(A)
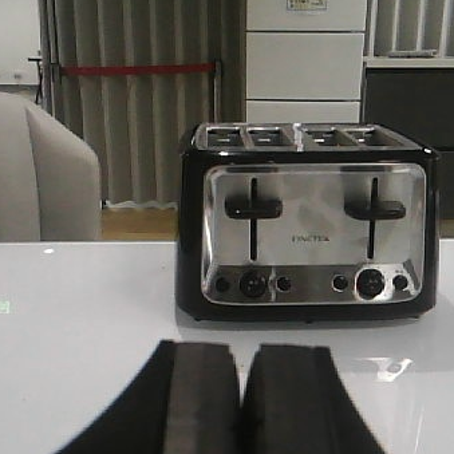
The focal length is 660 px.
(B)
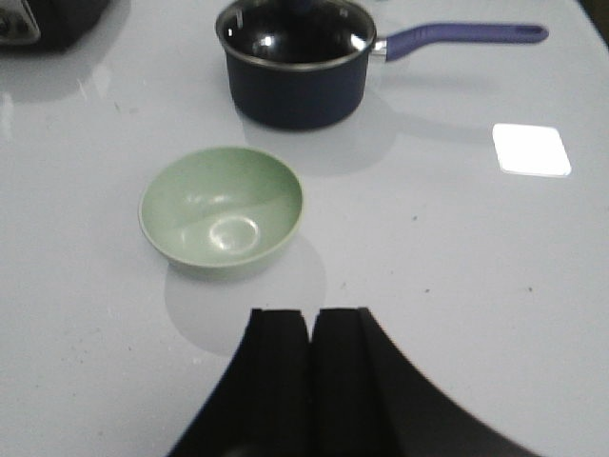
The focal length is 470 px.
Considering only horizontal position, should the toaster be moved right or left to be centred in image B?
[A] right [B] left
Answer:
[A] right
